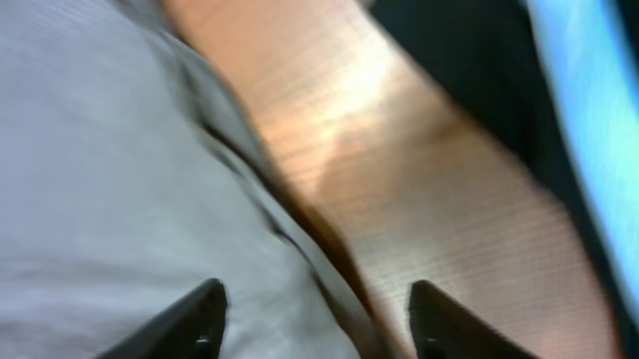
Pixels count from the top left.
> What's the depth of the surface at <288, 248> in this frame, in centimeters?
16.9 cm.
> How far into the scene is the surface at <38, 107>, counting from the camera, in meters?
0.187 m.
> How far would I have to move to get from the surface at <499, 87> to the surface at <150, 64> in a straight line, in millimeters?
156 mm.
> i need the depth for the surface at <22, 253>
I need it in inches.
9.1 in.
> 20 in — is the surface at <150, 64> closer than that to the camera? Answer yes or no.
Yes.
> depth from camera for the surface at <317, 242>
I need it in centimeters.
16.3 cm.
